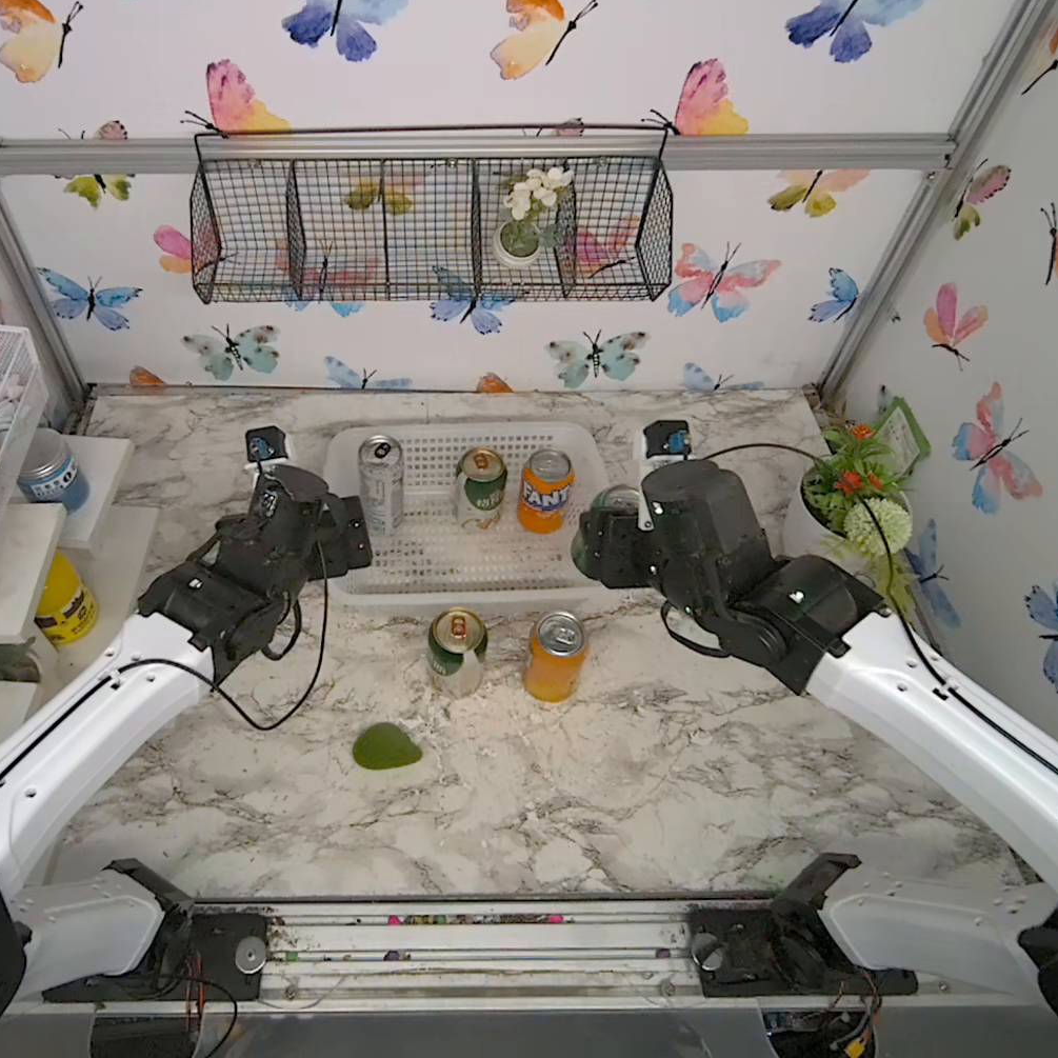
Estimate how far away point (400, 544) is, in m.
1.050
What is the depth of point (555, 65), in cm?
90.1
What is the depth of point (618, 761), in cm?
87.6
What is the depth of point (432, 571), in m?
1.021
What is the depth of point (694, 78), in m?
0.916
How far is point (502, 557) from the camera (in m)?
1.046
